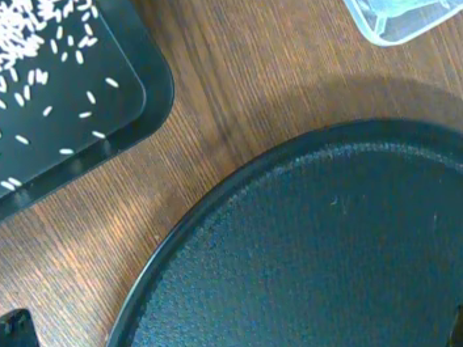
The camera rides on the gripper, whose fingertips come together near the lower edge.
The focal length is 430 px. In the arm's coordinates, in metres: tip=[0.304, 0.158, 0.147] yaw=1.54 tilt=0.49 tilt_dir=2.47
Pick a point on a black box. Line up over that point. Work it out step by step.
Black box: pixel (109, 93)
Where the gripper would land: (162, 220)
Gap right in the picture ≈ -0.028 m
Gap up in the picture ≈ 0.070 m
Picture right, in the arm's axes = (cos(yaw), sin(yaw)) = (cos(1.54), sin(1.54)) = (0.031, 1.000)
Picture up, in the arm's axes = (-sin(yaw), cos(yaw)) = (-1.000, 0.031)
Move = gap right × picture right + gap up × picture up = -0.028 × (0.031, 1.000) + 0.070 × (-1.000, 0.031) = (-0.071, -0.026) m
New position = tip + move = (0.304, 0.158) + (-0.071, -0.026) = (0.233, 0.132) m
Length of the move = √((-0.071)² + (-0.026)²) = 0.076 m
Lined up already (within 0.02 m)? 0.076 ≥ 0.02, so no
